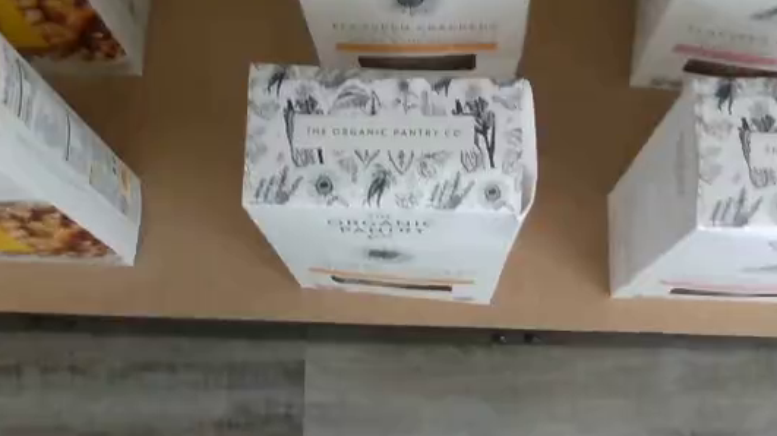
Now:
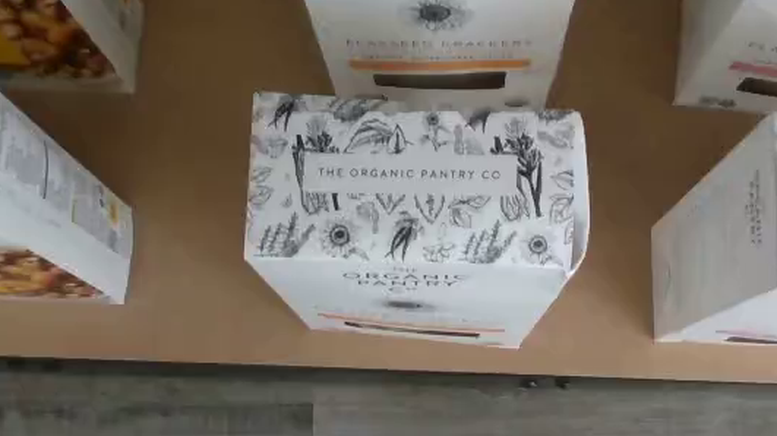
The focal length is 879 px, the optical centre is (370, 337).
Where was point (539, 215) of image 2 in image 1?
[493, 167]
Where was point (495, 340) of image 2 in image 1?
[467, 294]
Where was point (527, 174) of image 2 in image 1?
[483, 132]
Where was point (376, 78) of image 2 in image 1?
[361, 59]
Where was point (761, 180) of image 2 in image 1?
[685, 140]
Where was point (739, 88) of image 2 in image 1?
[684, 69]
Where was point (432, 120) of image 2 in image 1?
[403, 86]
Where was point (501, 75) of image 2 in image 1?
[471, 57]
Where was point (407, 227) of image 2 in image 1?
[381, 178]
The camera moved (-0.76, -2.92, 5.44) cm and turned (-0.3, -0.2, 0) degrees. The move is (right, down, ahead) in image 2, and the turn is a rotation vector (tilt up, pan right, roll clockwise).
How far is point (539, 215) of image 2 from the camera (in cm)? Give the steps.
In image 1: (493, 167)
Lens distortion: small
Corrected for the turn = (493, 167) rotated by (0.3, 0.2, 0) degrees = (496, 162)
Disparity in y = 162 - 215 = -53 px
Pixels from centre = 162 - 337 = -175 px
Depth = (focal length * move down - pixels from centre * move ahead) / disparity = (879 * (-2.92) - (-175) * 5.44) / (-53) = (-2566.68 - (-952)) / (-53) = -1614.68 / (-53) = 30.5 cm
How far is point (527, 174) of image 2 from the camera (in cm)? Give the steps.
In image 1: (483, 132)
Lens distortion: small
Corrected for the turn = (483, 132) rotated by (0.3, 0.2, 0) degrees = (486, 127)
Disparity in y = 127 - 174 = -47 px
Pixels from centre = 127 - 337 = -210 px
Depth = (focal length * move down - pixels from centre * move ahead) / disparity = (879 * (-2.92) - (-210) * 5.44) / (-47) = (-2566.68 - (-1142.4)) / (-47) = -1424.28 / (-47) = 30.3 cm
